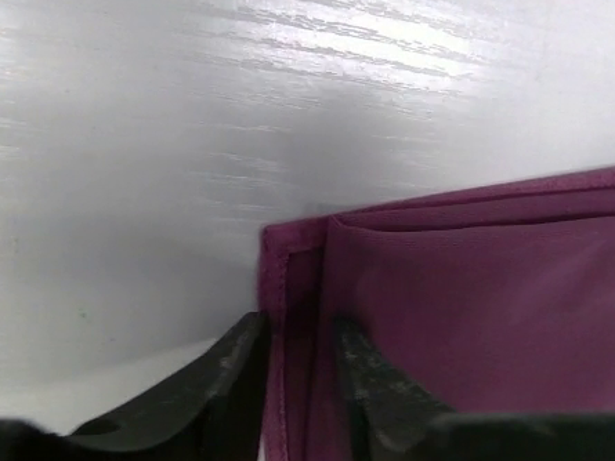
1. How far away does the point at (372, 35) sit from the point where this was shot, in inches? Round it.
5 in or so.
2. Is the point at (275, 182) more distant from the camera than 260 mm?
No.
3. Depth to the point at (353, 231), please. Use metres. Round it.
I'd say 0.15 m.
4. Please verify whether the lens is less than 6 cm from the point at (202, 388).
No.
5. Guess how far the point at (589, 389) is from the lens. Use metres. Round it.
Its depth is about 0.21 m.
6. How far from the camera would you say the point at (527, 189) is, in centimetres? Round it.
Somewhere near 17 cm.
